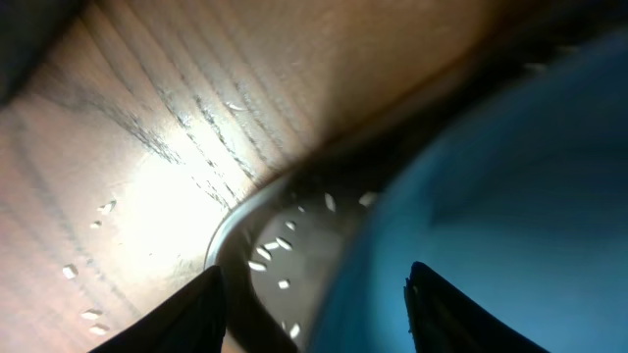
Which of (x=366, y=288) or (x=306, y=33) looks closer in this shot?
(x=306, y=33)

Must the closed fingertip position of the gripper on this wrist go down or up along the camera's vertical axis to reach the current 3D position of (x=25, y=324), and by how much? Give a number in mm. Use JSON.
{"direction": "down", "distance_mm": 37}

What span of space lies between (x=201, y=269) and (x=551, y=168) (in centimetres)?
14.0

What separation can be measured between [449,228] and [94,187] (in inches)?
5.49

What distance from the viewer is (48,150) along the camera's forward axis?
0.12 meters

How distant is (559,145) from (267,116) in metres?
0.10

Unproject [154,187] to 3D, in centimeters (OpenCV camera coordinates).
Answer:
(-6.1, 0.5, 12.4)

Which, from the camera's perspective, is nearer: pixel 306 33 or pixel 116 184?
pixel 306 33

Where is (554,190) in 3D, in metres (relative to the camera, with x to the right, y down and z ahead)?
(0.088, 0.006, 0.113)

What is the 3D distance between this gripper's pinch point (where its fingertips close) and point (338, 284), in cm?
4.1

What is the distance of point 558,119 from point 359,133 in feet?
0.22

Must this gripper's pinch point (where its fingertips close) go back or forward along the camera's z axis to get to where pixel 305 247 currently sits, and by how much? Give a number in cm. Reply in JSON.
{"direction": "forward", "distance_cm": 3.3}

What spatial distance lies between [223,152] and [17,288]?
123 millimetres

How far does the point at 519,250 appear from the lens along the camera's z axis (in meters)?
0.12

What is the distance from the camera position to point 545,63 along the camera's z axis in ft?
0.33

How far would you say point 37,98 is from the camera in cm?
11.5

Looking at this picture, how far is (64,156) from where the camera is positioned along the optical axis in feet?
0.40

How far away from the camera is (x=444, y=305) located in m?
0.07

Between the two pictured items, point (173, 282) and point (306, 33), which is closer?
point (306, 33)

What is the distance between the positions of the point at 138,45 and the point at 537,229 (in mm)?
158

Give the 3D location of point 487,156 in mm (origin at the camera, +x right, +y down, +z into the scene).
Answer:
(61, -7, 110)

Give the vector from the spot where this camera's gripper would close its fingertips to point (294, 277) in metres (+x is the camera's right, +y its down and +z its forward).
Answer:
(-0.007, 0.008, 0.038)

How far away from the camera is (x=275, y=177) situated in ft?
0.39

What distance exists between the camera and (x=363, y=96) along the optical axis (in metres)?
0.11

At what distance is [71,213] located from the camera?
0.427 feet
